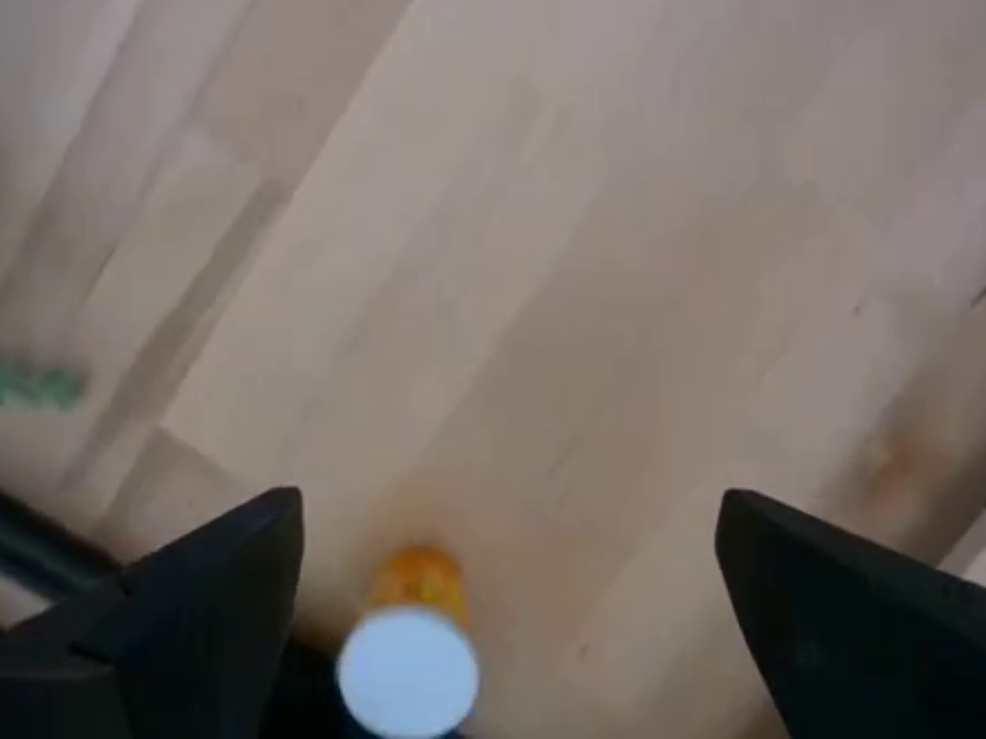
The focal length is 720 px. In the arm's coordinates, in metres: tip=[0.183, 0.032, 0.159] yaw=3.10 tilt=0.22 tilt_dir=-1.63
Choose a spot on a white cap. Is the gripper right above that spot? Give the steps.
White cap: pixel (408, 671)
Going straight down, the gripper lands at: (469, 398)
Gap right in the picture ≈ -0.022 m
Gap up in the picture ≈ -0.082 m
Picture right, in the arm's axes = (cos(yaw), sin(yaw)) = (cos(3.10), sin(3.10)) = (-0.999, 0.042)
Picture up, in the arm's axes = (-sin(yaw), cos(yaw)) = (-0.042, -0.999)
Move = gap right × picture right + gap up × picture up = -0.022 × (-0.999, 0.042) + (-0.082) × (-0.042, -0.999) = (0.025, 0.081) m
Target = tip + move = (0.183, 0.032) + (0.025, 0.081) = (0.208, 0.113) m
Distance to move = √(0.025² + 0.081²) = 0.085 m
Lined up (within 0.02 m)? 0.085 ≥ 0.02, so no
